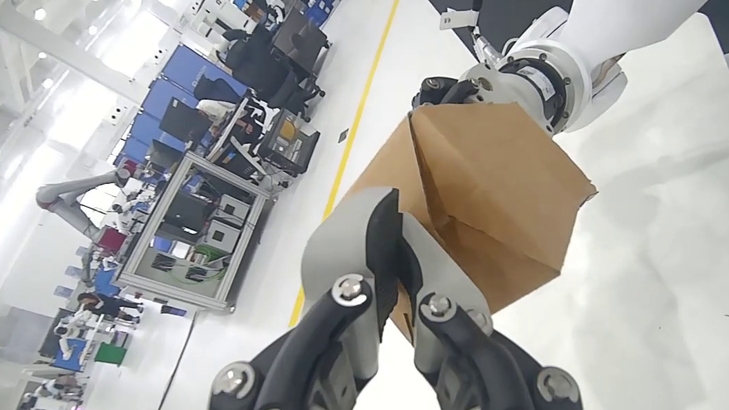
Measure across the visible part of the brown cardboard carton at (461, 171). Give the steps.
Physical size ≈ 8.4 cm
Edge pixels: (403, 121), (563, 258)
Size in the image = √((563 − 403)² + (258 − 121)²) = 211 px
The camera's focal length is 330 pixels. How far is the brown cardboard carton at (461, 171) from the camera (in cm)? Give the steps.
Depth = focal length × physical size ÷ size in the image = 330 × 8.4 ÷ 211 = 13.1 cm
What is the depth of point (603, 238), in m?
0.379
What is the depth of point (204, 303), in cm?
278.0
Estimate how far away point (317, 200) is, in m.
2.622
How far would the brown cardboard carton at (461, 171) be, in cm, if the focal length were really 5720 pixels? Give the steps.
Depth = focal length × physical size ÷ size in the image = 5720 × 8.4 ÷ 211 = 227.7 cm
